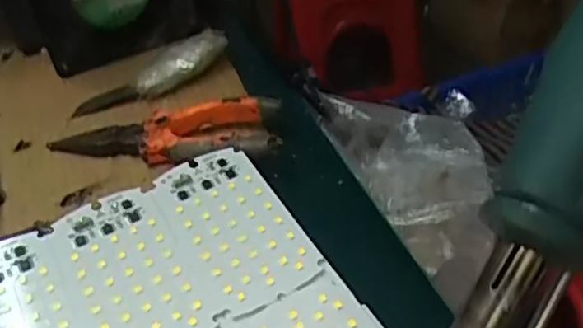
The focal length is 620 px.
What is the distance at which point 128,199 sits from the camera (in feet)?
0.96

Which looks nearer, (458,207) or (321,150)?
(321,150)

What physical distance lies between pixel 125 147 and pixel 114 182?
23 mm

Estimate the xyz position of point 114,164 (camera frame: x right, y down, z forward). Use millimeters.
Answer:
(-111, 0, 389)

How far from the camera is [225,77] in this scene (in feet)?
1.46

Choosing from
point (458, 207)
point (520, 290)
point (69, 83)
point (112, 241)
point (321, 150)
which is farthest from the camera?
point (458, 207)

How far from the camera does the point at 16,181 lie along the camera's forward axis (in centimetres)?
38.5

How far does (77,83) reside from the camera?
1.532 ft

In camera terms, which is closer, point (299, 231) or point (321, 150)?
point (299, 231)

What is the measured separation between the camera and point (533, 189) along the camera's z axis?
139 millimetres

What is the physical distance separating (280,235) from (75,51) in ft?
0.87

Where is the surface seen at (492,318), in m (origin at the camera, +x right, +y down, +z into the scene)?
(0.045, 0.035, 0.139)

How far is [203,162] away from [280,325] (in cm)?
9.7

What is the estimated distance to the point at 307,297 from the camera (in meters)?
0.26

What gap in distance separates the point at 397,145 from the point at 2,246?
44.3 centimetres

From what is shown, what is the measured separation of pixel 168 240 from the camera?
27.7cm

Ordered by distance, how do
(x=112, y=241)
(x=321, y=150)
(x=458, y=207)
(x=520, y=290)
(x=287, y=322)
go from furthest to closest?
(x=458, y=207) → (x=321, y=150) → (x=112, y=241) → (x=287, y=322) → (x=520, y=290)

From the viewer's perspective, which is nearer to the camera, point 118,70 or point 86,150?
point 86,150

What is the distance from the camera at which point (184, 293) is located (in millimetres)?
259

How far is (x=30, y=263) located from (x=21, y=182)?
0.13m

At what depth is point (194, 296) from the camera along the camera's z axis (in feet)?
0.85

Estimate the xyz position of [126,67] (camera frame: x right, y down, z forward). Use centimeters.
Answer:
(-12.3, -7.2, 46.5)

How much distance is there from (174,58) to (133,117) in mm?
50
